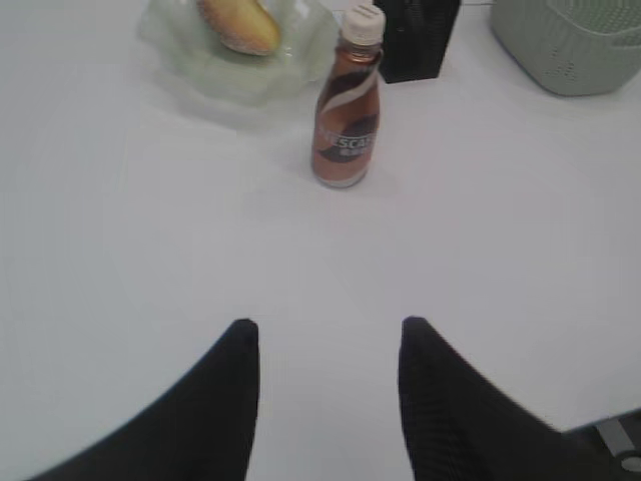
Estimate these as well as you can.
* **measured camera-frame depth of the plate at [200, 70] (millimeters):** 561
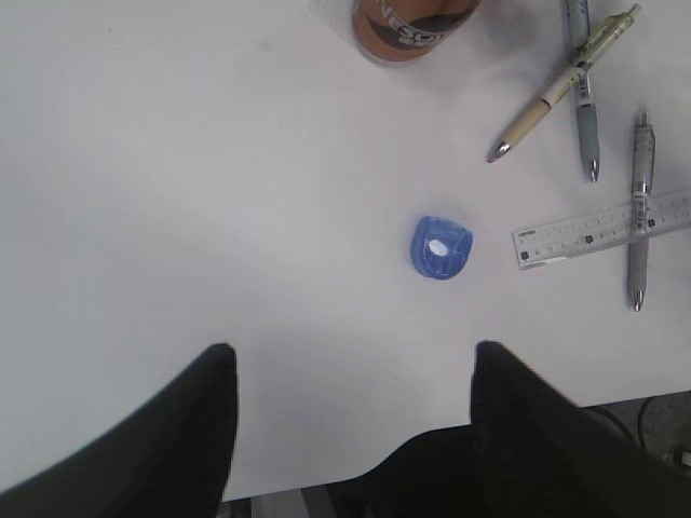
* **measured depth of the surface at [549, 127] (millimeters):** 388
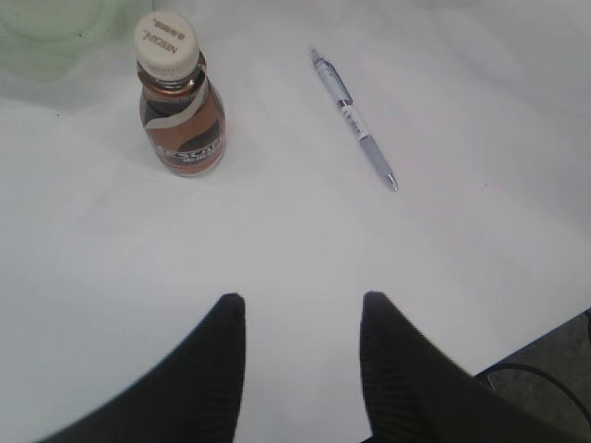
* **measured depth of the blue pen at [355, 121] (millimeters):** 411
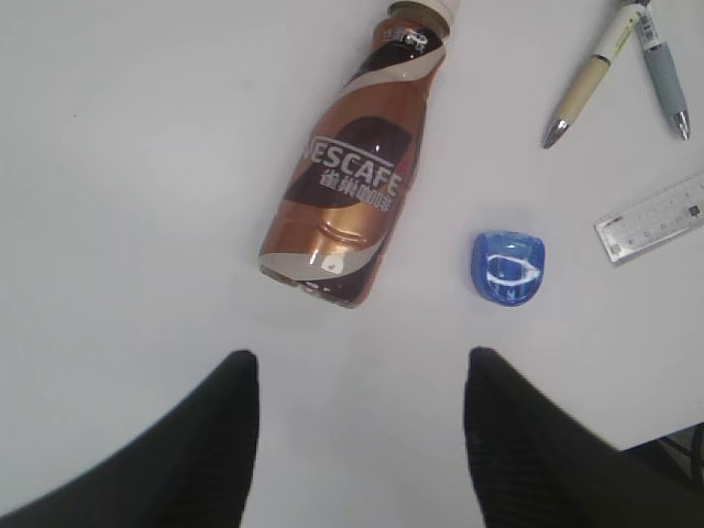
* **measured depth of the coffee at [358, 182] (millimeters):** 243
